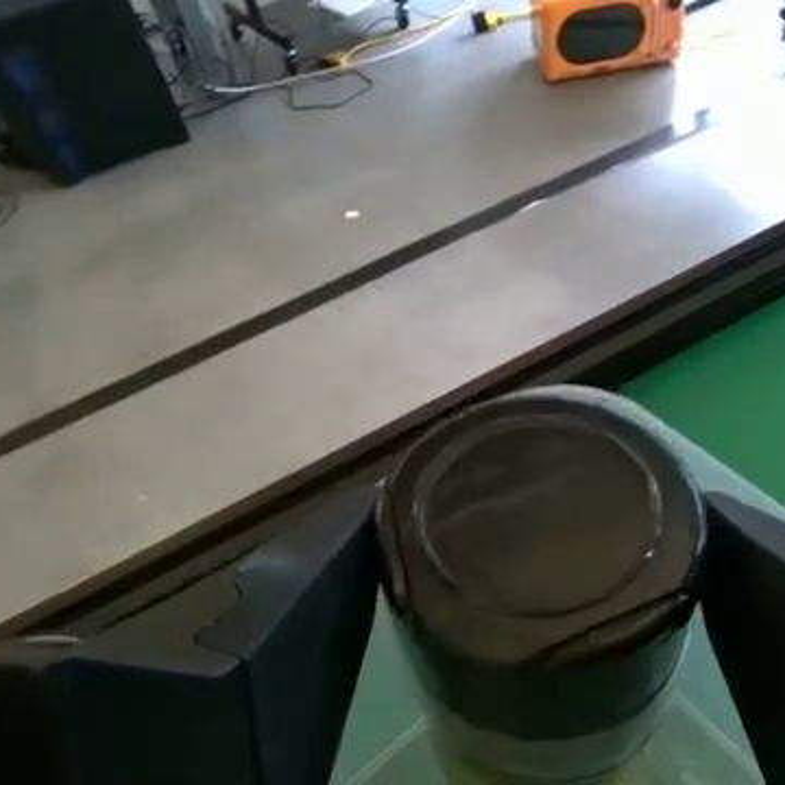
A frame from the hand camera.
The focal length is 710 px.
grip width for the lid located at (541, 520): 4 cm
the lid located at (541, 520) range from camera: 9 cm
